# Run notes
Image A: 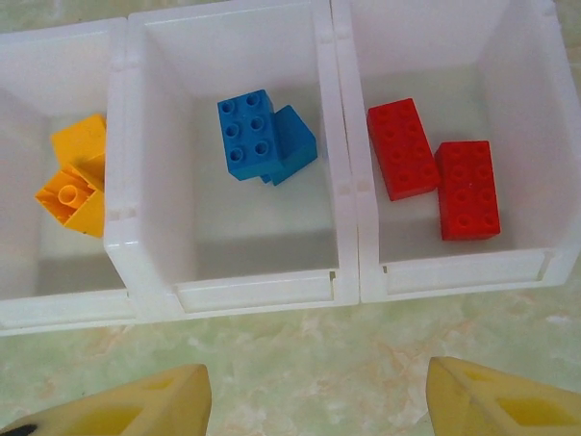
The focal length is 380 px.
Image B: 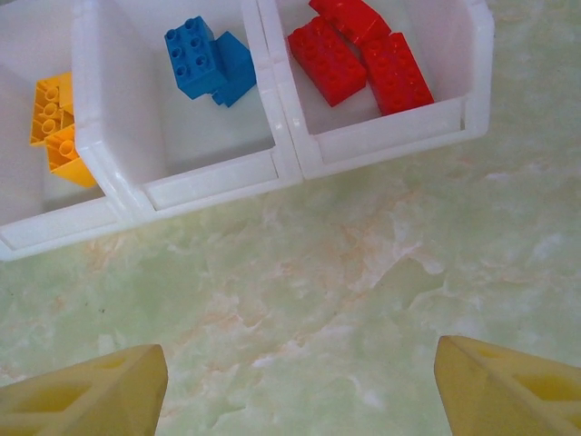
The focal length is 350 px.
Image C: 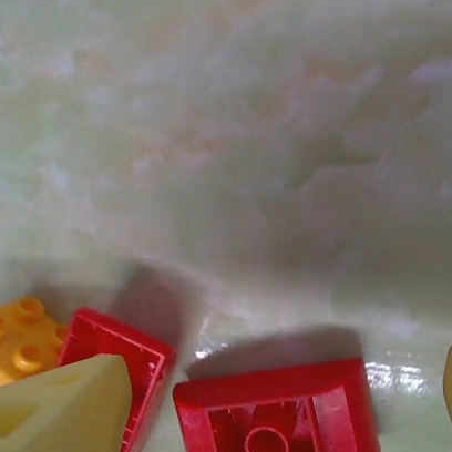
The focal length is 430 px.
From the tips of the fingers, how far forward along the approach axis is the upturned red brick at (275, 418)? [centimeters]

2.2

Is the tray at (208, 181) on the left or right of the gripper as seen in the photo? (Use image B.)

left

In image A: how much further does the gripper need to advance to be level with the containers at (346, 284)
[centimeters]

11.2

